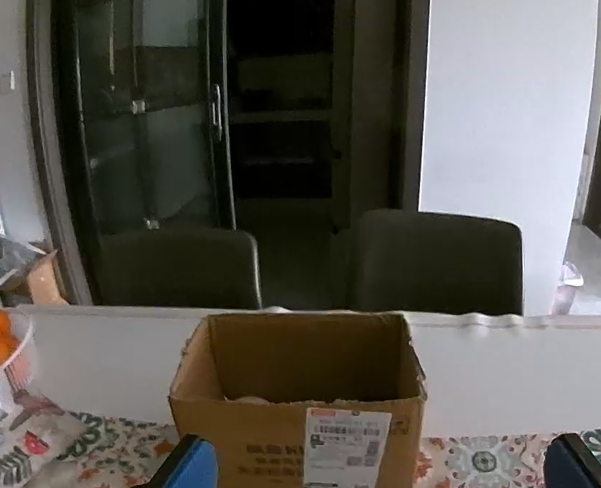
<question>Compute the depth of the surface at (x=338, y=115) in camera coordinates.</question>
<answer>It's about 1.73 m away.</answer>
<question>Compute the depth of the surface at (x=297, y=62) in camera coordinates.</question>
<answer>It's about 2.98 m away.</answer>
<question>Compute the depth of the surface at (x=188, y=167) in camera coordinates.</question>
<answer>It's about 1.73 m away.</answer>
